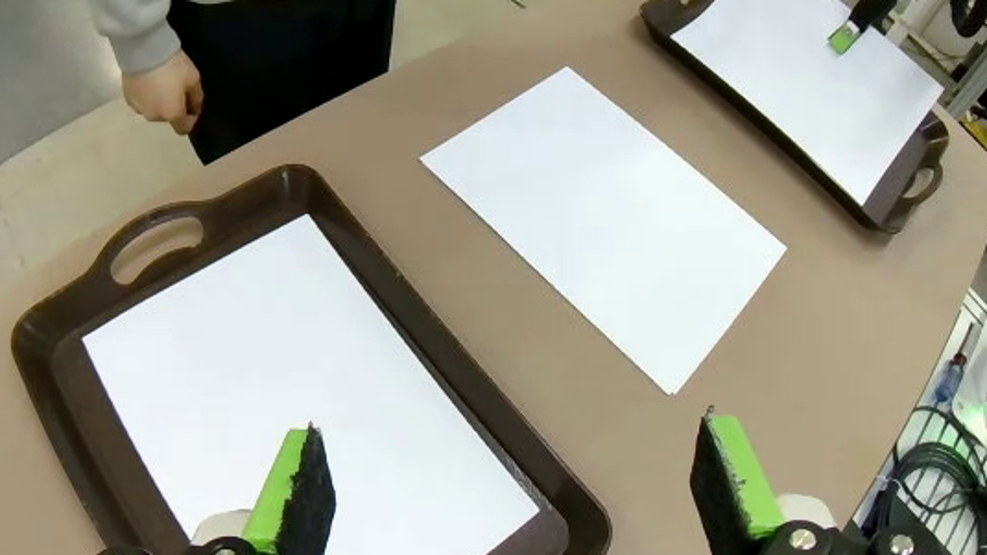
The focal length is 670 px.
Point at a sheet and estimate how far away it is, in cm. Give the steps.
Location: (630, 233)
Edge pixels: (500, 108), (730, 324)
Size in the image = √((730 - 500)² + (324 - 108)²) = 316 px
Physical size ≈ 29.7 cm
Distance = focal length · physical size / size in the image = 670 · 29.7 / 316 = 63.0 cm
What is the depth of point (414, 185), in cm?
57.7
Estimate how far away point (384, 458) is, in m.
0.442
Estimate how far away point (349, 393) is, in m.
0.462
